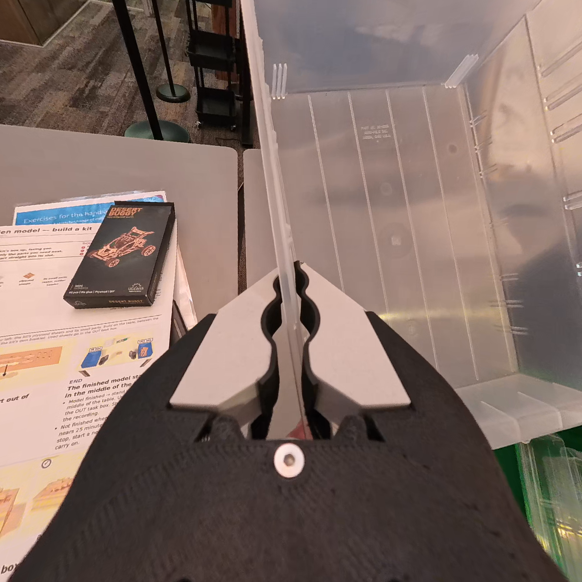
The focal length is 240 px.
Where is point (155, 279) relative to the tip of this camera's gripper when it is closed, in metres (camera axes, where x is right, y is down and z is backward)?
(-0.183, 0.000, -0.177)

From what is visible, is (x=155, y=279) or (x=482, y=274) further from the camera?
(x=155, y=279)

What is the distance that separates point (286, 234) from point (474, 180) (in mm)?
197

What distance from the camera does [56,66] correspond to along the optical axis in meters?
1.845

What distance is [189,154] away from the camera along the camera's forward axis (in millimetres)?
523

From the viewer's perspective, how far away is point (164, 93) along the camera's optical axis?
1840 mm

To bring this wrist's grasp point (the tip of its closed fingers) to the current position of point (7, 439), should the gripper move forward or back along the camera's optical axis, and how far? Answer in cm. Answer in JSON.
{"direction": "forward", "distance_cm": 6.6}

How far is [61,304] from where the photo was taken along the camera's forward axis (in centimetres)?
30.9

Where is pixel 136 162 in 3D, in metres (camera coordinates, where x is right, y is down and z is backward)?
(-0.307, -0.256, -0.484)

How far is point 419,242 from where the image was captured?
0.204m

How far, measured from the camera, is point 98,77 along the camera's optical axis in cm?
186.8

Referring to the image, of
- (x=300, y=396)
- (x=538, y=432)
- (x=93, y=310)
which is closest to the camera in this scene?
(x=300, y=396)

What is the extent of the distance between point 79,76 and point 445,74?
2.765 meters

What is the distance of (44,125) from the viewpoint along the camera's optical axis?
4.910 feet

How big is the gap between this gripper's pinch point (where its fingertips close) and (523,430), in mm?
192

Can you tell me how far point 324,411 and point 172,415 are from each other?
4.1 centimetres

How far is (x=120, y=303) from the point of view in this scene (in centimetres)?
30.8

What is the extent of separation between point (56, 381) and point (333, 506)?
32.9 cm

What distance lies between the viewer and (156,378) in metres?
0.070

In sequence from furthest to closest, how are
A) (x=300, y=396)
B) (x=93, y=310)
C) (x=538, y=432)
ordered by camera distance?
(x=93, y=310) → (x=538, y=432) → (x=300, y=396)

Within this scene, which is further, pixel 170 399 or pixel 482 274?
pixel 482 274

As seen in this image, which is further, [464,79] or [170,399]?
[464,79]

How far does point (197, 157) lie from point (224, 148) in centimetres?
6.9

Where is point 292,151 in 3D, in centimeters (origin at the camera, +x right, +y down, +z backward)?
(0.1, -11.3, -19.9)

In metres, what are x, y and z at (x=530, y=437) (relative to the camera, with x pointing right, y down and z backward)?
(0.160, 0.098, -0.164)

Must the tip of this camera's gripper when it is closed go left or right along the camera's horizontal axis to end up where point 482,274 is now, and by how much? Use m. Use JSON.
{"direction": "right", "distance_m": 0.164}

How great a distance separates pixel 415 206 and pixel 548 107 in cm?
10.1
